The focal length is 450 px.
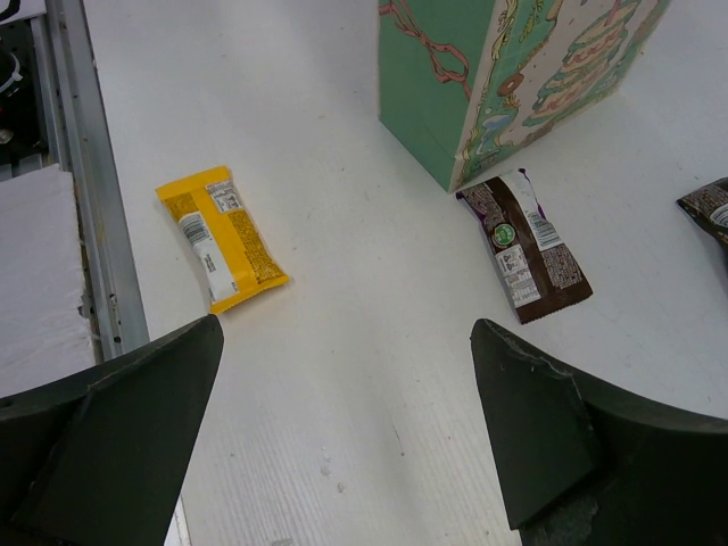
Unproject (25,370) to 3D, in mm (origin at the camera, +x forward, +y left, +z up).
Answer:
(348, 267, -71)

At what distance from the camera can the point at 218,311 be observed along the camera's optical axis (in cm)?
34.1

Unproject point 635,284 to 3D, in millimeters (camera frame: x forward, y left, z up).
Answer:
(352, -216, -4)

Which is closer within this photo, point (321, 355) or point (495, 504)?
point (495, 504)

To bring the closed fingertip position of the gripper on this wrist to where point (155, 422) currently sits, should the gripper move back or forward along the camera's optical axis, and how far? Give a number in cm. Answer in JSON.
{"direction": "back", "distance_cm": 4.6}

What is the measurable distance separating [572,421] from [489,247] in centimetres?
30.5

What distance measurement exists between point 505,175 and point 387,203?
102 mm

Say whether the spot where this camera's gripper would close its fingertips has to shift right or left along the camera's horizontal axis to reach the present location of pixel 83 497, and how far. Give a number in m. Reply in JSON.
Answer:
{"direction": "left", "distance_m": 0.043}

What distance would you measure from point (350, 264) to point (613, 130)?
0.28 m

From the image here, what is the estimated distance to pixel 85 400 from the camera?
0.08m

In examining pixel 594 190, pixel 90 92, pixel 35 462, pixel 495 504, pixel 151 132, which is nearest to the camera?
pixel 35 462

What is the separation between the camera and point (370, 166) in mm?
409

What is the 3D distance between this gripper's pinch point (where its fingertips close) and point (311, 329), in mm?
206

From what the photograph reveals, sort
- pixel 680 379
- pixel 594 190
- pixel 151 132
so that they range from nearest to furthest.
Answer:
pixel 680 379
pixel 594 190
pixel 151 132

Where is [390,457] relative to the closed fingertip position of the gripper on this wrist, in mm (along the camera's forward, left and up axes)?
(161, -25, -108)

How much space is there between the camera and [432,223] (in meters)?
0.38

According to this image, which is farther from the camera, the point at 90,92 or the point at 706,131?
the point at 90,92

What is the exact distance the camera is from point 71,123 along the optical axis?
0.46 meters

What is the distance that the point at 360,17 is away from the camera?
1.607ft

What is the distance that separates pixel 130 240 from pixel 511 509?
38.6 centimetres

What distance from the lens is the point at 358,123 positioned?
43.1cm

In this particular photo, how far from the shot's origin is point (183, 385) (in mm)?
119

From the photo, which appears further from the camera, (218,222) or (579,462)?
(218,222)

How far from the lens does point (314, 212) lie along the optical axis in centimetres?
39.3

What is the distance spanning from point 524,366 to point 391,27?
29.1 cm

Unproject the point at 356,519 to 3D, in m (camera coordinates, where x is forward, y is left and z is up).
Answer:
(0.296, 0.005, -0.160)

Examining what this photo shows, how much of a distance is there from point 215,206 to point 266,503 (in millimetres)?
237
